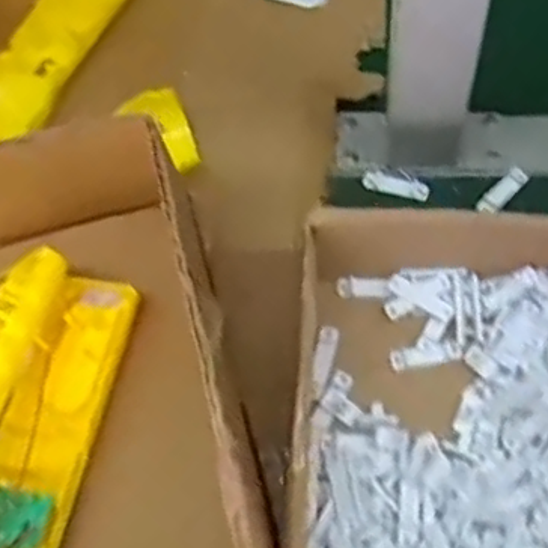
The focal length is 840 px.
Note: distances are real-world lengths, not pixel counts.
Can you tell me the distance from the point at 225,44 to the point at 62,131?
16.5 cm

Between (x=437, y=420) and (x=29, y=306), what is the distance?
20.8cm

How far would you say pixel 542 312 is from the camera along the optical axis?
42.6 cm

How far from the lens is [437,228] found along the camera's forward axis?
1.344ft

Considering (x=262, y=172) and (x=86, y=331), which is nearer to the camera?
(x=86, y=331)

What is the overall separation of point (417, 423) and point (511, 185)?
146 millimetres

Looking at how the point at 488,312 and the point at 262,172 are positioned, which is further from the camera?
the point at 262,172

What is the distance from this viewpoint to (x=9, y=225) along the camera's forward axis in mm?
437

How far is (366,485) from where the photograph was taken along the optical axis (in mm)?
409

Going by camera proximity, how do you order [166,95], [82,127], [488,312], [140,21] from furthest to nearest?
[140,21], [166,95], [488,312], [82,127]

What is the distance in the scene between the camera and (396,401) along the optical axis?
0.448 metres

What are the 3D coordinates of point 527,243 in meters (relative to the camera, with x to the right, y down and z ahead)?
(0.128, -0.015, 0.413)

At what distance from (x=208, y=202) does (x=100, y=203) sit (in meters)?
0.070

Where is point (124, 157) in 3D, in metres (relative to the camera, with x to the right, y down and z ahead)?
(-0.069, -0.055, 0.403)

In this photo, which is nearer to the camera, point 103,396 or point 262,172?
point 103,396

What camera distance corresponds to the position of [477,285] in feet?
1.445

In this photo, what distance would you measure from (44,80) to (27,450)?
213 millimetres

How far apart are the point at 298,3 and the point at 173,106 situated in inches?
4.60

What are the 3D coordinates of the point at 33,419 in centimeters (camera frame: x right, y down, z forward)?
(-10.8, 6.5, 41.4)

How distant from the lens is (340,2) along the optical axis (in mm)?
528

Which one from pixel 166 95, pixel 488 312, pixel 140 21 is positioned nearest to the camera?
pixel 488 312

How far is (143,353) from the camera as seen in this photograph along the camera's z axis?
441 millimetres

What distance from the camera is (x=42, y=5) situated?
515mm
